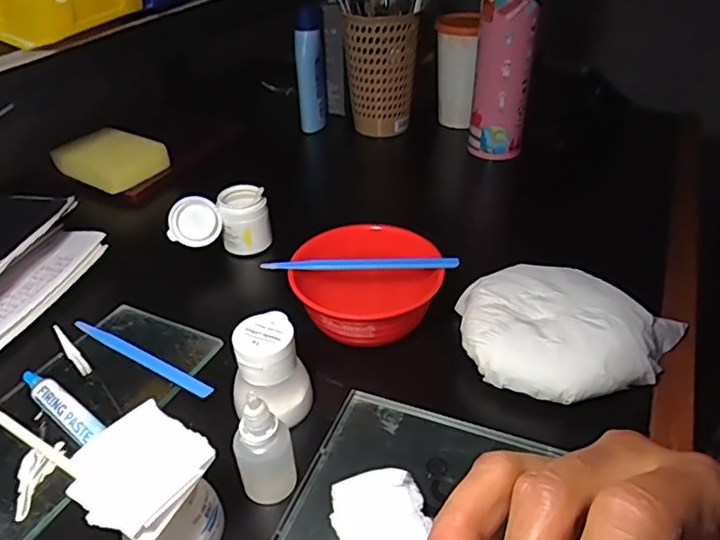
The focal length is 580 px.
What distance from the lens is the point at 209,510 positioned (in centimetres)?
30.1

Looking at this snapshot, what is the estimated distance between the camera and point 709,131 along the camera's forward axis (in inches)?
34.63

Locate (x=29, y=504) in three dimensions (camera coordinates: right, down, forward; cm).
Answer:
(-18.6, 13.2, 32.6)

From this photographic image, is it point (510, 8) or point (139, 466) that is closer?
point (139, 466)

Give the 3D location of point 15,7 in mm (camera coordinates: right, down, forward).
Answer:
(-245, -187, 414)

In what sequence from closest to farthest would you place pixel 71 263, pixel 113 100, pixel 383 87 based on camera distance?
1. pixel 71 263
2. pixel 383 87
3. pixel 113 100

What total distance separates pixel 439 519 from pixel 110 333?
0.337 metres

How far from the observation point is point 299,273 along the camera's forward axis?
422 millimetres

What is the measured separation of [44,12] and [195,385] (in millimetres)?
286

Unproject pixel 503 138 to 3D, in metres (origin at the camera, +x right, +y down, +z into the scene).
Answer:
(0.160, -0.147, 0.641)

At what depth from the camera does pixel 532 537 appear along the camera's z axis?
0.569ft

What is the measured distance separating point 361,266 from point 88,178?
1.179ft

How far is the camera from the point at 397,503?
302 mm

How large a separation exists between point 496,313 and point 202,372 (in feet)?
0.685

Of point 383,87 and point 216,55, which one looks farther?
point 216,55

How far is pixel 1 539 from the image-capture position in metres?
0.310

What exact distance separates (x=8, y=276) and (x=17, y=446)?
0.176 meters

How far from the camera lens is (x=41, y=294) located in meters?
0.460

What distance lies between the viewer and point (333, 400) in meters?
0.387

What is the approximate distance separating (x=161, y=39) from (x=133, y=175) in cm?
26.9

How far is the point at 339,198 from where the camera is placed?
0.832 meters

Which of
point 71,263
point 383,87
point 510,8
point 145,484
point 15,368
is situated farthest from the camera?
point 383,87

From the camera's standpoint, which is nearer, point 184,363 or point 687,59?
point 184,363
